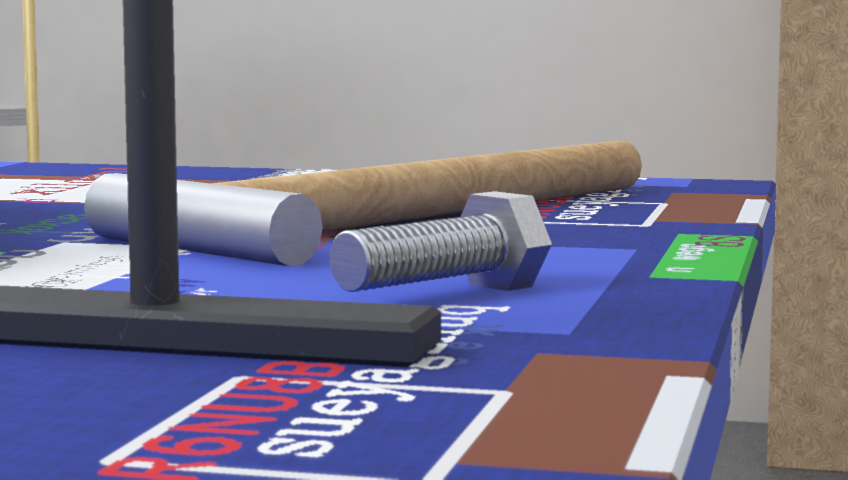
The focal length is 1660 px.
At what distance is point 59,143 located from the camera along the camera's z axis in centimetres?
311.5

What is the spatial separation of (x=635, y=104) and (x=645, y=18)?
0.485 feet

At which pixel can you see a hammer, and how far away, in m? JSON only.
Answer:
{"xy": [359, 198], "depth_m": 0.692}

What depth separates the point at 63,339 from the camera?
463 millimetres

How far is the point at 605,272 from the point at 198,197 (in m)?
0.156

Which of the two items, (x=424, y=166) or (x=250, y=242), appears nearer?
(x=250, y=242)

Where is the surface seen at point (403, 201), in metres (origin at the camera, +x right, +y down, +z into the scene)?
(-0.009, -0.017, 0.713)

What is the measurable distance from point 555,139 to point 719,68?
30.7 cm

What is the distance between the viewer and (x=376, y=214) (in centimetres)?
70.4

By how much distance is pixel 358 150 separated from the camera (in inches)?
117.71

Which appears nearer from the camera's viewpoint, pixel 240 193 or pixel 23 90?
pixel 240 193

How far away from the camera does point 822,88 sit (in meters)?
2.513

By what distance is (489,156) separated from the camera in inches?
30.17

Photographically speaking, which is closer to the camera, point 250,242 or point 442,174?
point 250,242

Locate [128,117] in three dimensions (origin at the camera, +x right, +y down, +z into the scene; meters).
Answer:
(-0.082, -0.034, 0.459)

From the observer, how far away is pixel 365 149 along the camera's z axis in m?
2.987

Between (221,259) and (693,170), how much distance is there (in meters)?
2.307

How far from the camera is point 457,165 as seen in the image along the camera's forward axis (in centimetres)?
74.4
